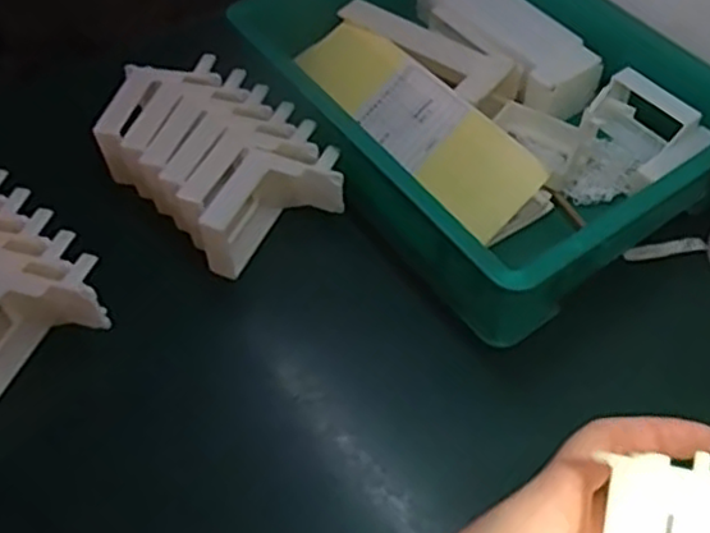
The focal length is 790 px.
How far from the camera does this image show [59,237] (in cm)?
51.9

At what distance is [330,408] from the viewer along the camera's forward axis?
502 mm

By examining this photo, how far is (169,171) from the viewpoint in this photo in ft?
1.85

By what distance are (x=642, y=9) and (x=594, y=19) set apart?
0.05 m

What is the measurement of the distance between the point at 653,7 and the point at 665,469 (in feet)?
1.40

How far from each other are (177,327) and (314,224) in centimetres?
12.3

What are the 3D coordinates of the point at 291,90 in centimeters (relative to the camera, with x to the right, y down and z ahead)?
(-4.8, -13.5, 59.3)

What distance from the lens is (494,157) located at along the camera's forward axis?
0.55m

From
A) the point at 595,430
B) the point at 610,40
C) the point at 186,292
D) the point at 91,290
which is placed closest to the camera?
the point at 595,430

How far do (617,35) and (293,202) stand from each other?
0.30m

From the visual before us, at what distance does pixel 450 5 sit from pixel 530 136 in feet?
0.52

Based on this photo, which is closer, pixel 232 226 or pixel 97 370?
pixel 97 370

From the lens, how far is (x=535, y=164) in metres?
0.54

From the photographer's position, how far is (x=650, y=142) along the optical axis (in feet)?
2.05

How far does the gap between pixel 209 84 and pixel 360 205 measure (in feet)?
0.51

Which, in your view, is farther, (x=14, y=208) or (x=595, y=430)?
(x=14, y=208)

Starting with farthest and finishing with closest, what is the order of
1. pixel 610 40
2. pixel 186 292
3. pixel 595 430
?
pixel 610 40 → pixel 186 292 → pixel 595 430

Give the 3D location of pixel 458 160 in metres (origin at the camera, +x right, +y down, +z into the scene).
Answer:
(0.076, -0.078, 0.571)

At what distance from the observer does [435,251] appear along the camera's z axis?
1.682 feet

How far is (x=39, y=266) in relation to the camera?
50.8 cm

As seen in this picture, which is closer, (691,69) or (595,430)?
(595,430)

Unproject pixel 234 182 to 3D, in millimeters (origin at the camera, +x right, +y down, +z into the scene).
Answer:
(-82, -59, 545)

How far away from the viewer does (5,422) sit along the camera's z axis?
1.678 ft
